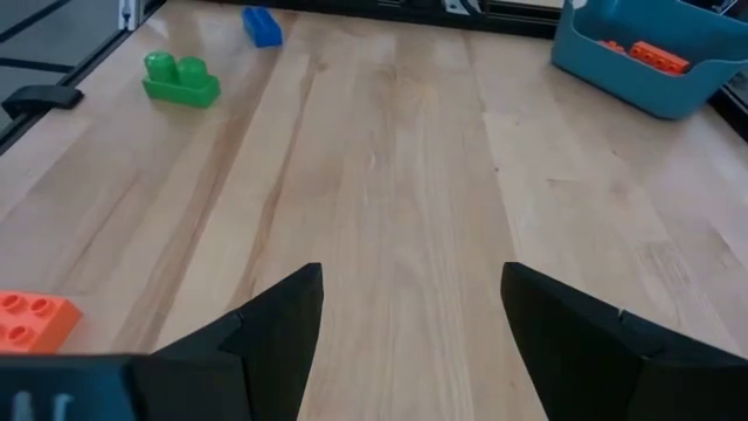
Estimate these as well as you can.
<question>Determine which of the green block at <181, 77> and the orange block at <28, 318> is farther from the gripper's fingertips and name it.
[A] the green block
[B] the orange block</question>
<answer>[A] the green block</answer>
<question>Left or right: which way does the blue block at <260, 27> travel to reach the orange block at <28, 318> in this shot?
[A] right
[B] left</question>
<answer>[B] left</answer>
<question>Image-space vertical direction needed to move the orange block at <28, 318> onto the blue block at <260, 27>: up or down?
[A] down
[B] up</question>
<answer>[B] up</answer>
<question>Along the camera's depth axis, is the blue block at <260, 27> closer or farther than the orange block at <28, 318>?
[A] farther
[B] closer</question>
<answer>[A] farther</answer>
